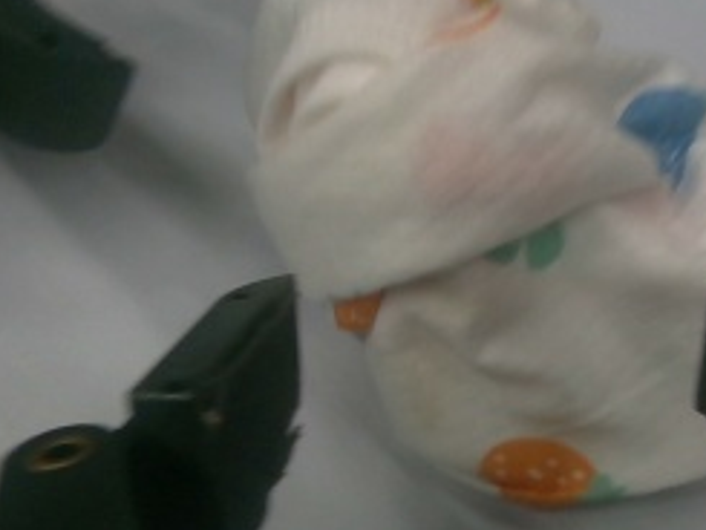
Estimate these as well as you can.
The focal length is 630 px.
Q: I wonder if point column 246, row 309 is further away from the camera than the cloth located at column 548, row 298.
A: No.
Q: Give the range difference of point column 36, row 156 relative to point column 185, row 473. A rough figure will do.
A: 132 millimetres.
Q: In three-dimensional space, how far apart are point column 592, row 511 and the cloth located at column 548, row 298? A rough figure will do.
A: 45 millimetres.
